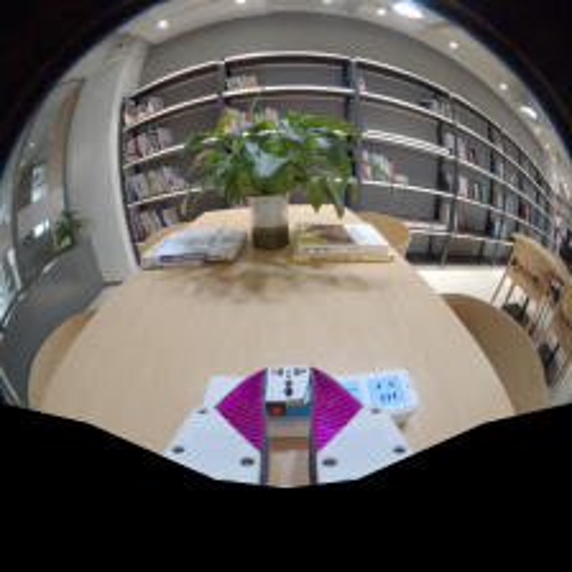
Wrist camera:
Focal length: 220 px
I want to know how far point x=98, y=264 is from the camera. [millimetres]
Roughly 1850 millimetres.
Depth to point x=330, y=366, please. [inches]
Around 9.4 inches.
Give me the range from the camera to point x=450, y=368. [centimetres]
Its depth is about 20.7 centimetres.
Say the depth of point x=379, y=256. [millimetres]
The camera is 455 millimetres from point x=379, y=256.
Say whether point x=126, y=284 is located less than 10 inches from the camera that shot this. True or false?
false
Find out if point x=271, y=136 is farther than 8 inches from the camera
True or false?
true
